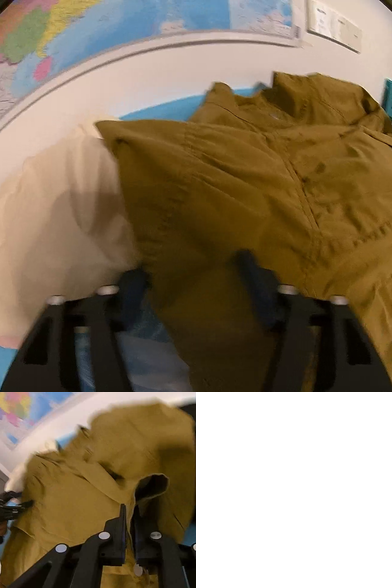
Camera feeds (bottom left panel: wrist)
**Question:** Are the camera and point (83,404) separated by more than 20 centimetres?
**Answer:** yes

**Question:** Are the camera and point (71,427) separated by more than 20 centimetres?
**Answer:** yes

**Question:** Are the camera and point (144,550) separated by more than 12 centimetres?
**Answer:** no

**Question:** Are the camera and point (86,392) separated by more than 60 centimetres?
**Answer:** no

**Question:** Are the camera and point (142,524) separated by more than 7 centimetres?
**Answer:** yes

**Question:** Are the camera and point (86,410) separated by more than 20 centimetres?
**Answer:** yes

